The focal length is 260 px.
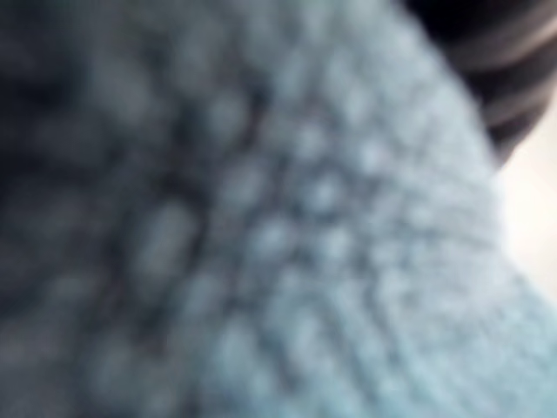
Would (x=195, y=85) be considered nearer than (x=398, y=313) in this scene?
Yes

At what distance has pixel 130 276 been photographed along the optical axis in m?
0.026

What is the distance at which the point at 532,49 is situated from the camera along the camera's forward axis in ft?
0.343

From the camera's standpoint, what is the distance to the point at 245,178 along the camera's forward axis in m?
0.037

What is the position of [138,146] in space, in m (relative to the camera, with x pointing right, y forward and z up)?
(-0.015, 0.027, 0.007)

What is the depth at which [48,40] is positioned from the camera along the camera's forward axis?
0.057ft

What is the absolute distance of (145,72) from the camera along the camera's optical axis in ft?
0.082

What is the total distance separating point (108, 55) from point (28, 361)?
24 millimetres

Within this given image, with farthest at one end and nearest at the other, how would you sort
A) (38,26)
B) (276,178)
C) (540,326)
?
(540,326)
(276,178)
(38,26)

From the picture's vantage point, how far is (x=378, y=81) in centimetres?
4.5

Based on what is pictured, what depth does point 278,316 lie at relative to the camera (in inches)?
1.50

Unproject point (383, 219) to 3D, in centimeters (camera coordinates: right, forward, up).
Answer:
(2.0, 5.5, -0.1)

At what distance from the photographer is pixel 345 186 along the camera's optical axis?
0.051 metres

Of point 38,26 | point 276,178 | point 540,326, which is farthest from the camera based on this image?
point 540,326

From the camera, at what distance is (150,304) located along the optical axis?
25 mm

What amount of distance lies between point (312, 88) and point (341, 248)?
0.095 feet

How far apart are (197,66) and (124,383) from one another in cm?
3.0

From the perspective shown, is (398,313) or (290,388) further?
(398,313)

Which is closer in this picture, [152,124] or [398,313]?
[152,124]

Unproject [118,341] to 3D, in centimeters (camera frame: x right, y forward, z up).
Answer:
(-1.1, 1.8, -0.9)

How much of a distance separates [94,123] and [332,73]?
2.8 centimetres

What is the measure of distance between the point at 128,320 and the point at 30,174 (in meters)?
0.013
